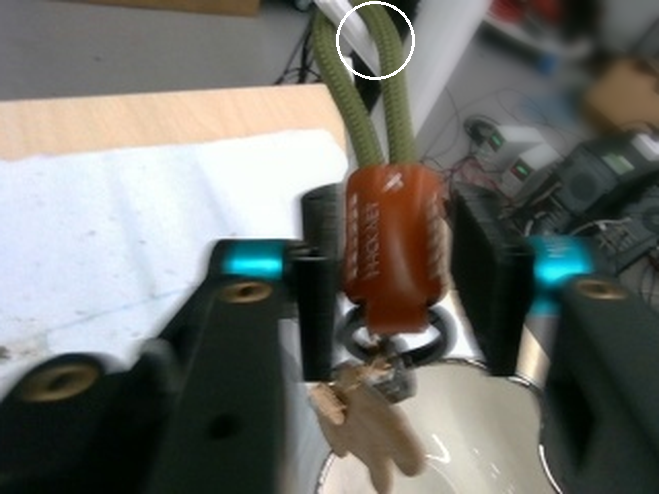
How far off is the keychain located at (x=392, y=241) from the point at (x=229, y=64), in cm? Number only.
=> 169
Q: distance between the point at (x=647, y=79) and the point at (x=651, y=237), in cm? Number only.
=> 117
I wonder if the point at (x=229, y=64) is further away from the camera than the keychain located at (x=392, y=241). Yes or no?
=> yes
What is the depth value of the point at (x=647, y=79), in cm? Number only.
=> 201
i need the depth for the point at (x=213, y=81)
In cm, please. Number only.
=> 154
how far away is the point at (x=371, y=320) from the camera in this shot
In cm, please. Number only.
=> 10
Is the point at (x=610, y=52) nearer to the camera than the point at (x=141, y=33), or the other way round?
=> point at (x=141, y=33)
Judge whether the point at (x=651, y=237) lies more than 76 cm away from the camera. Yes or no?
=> yes
